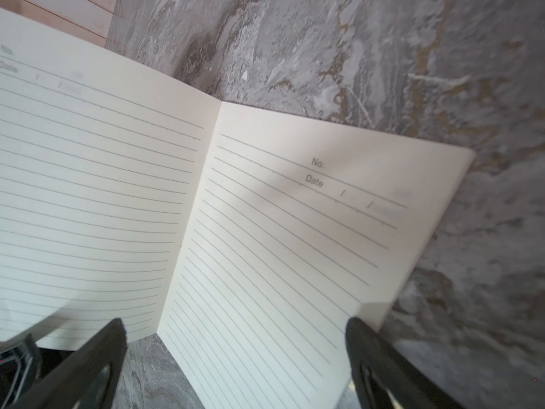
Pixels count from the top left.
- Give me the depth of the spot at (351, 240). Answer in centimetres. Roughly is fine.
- roughly 11cm
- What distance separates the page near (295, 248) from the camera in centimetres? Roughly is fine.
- roughly 13cm
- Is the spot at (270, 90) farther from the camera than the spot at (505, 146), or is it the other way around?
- the spot at (270, 90)
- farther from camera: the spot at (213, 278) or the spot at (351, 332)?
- the spot at (213, 278)
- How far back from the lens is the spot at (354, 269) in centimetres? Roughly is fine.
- roughly 11cm
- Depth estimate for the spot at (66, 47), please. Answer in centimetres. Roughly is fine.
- roughly 11cm
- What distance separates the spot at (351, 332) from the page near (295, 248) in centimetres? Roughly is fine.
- roughly 4cm
